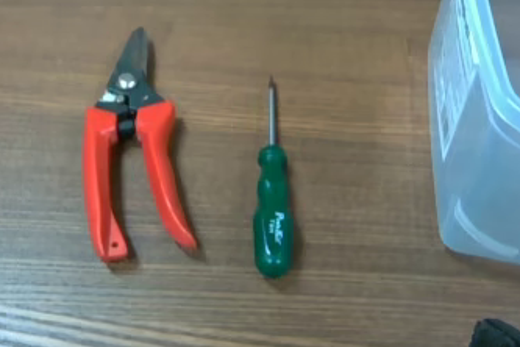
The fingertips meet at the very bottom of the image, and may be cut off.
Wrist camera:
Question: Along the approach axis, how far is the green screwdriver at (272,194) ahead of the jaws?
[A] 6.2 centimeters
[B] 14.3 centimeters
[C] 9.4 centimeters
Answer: [B]

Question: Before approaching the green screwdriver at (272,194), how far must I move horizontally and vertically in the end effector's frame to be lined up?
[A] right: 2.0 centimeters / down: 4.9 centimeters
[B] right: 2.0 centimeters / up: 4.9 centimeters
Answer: [A]

